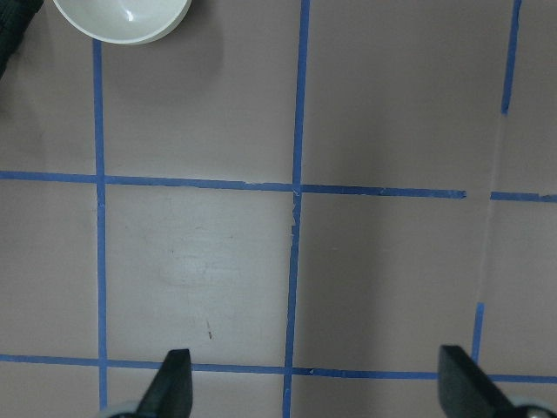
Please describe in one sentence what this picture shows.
The picture shows a pale surface marked with a grid of blue tape, with a white round dish partly visible at the top, a dark object in the upper left corner, and dark gripper fingers at the bottom edge.

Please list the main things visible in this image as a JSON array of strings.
["white round dish", "blue tape lines", "tabletop", "dark gripper fingers", "dark object at the upper left"]

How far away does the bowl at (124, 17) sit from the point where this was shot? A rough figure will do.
18 inches.

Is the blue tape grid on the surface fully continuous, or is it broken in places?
Broken in places

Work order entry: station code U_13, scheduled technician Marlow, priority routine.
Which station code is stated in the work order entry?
U_13

